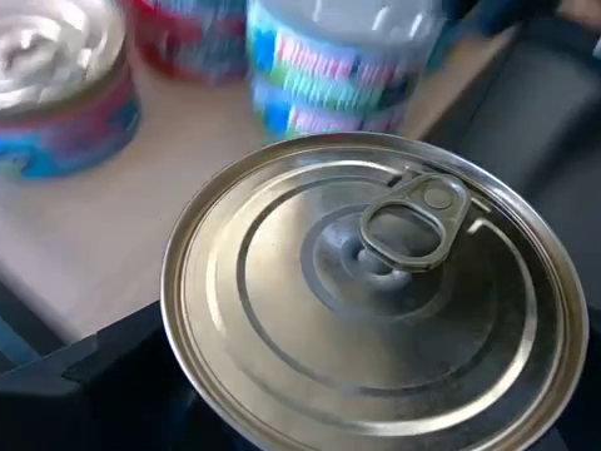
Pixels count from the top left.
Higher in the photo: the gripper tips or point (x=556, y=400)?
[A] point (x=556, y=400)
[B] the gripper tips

B

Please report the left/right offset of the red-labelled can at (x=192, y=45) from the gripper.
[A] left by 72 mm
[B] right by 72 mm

A

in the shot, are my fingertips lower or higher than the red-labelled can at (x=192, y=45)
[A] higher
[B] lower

B

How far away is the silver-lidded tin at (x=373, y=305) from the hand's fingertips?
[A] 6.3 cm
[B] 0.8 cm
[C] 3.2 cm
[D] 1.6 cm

C

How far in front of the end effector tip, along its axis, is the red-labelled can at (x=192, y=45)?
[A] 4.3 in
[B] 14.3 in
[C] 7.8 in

A

